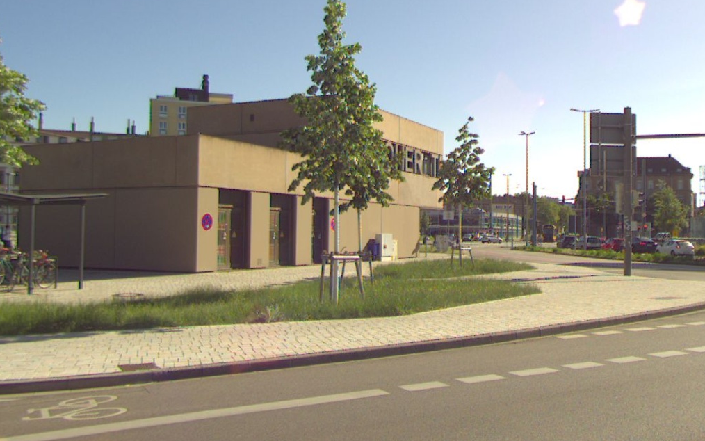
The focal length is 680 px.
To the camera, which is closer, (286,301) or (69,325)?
(69,325)

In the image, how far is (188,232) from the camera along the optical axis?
78.2ft

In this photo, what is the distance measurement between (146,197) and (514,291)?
47.2 feet

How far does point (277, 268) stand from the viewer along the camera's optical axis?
24.5 meters

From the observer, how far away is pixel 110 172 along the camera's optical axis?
84.1ft

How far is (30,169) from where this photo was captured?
91.0 feet

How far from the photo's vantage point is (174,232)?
24142 mm

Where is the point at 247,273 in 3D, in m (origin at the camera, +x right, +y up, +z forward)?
(-3.31, -1.64, 22.38)

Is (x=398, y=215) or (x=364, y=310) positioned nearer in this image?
(x=364, y=310)

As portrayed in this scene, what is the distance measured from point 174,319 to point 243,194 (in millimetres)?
14974

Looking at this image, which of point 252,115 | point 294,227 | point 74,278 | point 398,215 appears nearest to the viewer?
point 74,278

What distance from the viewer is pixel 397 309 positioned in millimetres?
12397

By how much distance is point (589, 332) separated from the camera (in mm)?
9622

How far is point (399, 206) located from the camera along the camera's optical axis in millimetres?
37679

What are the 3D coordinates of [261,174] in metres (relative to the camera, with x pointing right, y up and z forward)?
(-3.47, 1.70, 27.00)

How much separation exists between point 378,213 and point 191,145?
13.7 m

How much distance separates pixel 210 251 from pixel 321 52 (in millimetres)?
12155

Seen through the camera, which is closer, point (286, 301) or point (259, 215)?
point (286, 301)

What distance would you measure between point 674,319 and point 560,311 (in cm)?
180

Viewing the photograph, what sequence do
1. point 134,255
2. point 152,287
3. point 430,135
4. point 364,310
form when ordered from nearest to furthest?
point 364,310
point 152,287
point 134,255
point 430,135

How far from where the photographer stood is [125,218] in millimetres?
25249

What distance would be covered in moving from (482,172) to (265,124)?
12052 millimetres

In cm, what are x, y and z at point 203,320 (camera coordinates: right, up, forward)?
(-238, -155, 1134)
